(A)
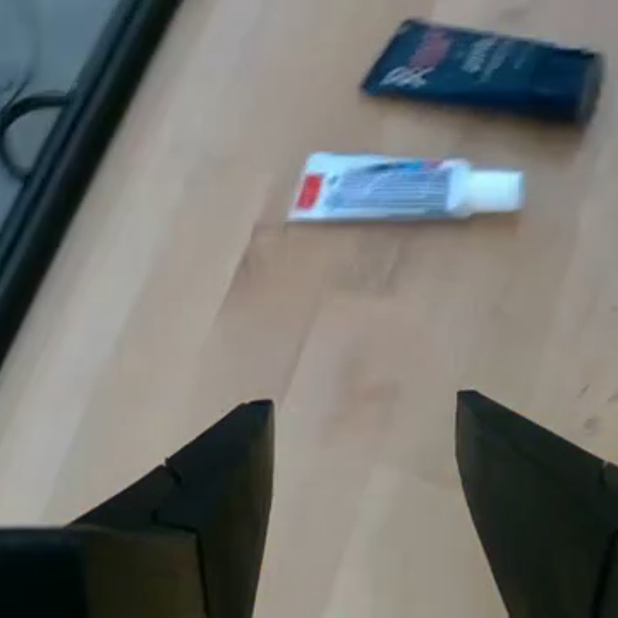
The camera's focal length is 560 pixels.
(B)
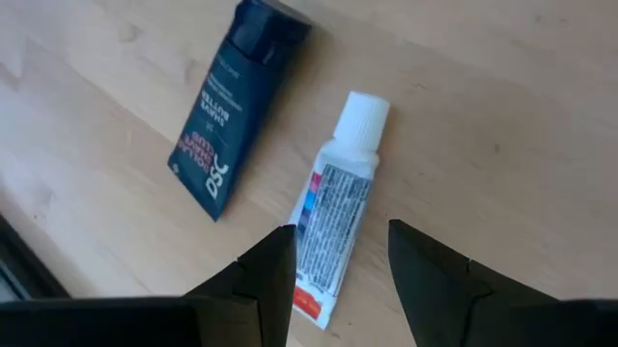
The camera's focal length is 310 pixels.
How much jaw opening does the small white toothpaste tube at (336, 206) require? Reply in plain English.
About 0.026 m.
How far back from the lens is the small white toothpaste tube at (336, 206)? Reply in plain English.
Close to 0.119 m.
